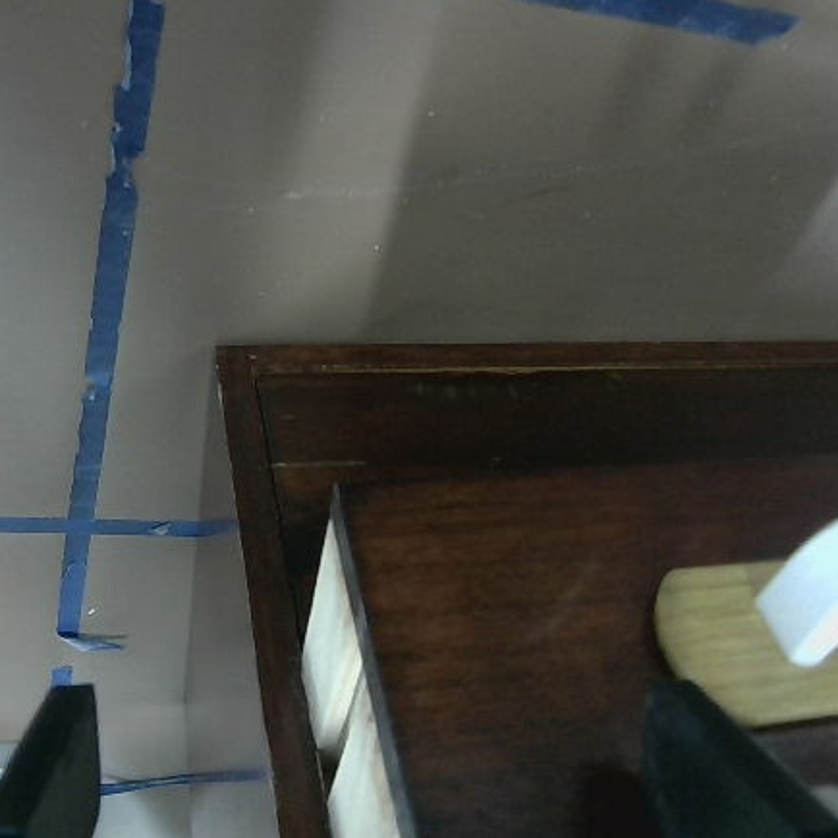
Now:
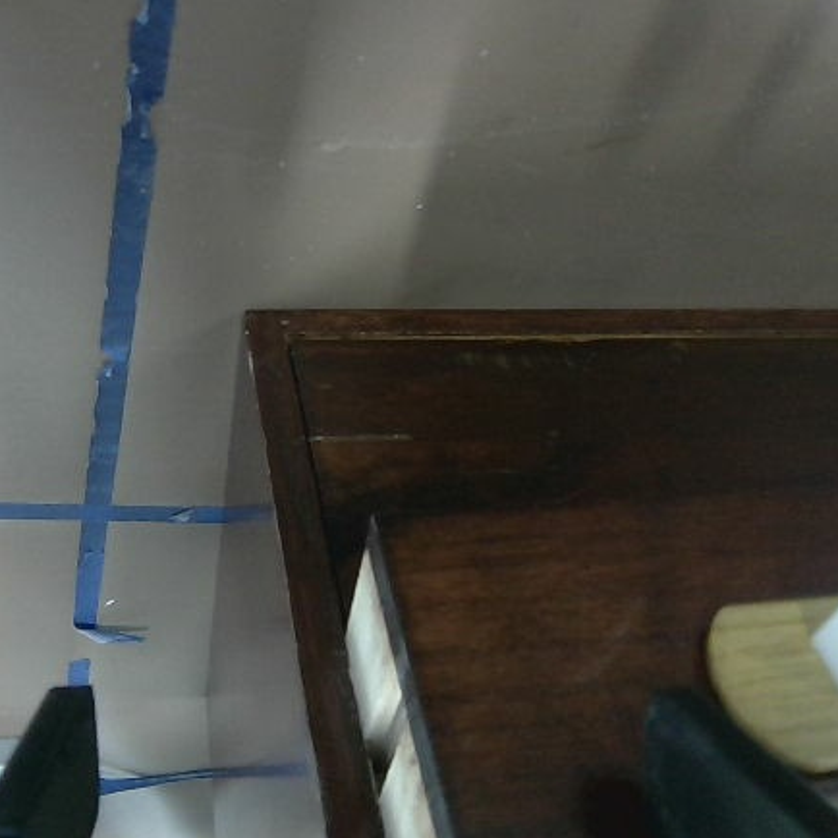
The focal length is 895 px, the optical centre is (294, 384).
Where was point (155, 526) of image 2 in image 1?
[135, 539]
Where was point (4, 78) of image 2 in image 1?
[2, 134]
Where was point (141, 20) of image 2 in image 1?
[125, 85]
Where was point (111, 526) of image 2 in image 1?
[93, 538]
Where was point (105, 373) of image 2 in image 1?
[89, 397]
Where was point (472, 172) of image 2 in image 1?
[423, 218]
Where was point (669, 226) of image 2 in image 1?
[604, 266]
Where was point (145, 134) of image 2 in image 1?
[128, 183]
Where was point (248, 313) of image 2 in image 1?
[218, 349]
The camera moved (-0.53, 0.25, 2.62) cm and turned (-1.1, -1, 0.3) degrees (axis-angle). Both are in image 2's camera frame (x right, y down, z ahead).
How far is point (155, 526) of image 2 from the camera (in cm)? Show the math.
In image 1: (135, 539)
Lens distortion: small
With the camera's turn undone = (135, 539) rotated by (1.1, 1, -0.3) degrees = (152, 522)
Parallax in y = 522 - 526 = -4 px, too small to triangulate
Depth ~ 35.6 cm
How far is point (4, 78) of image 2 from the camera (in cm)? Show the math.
In image 1: (2, 134)
Lens distortion: small
With the camera's turn undone = (2, 134) rotated by (1.1, 1, -0.3) degrees = (16, 118)
Parallax in y = 118 - 78 = 40 px
Pixels from centre = 118 - 384 = -266 px
Depth = (focal length * move down - pixels from centre * move ahead) / parallax = (895 * 0.25 - (-266) * 2.62) / 40 = (223.75 - (-696.92)) / 40 = 920.67 / 40 = 23.0 cm
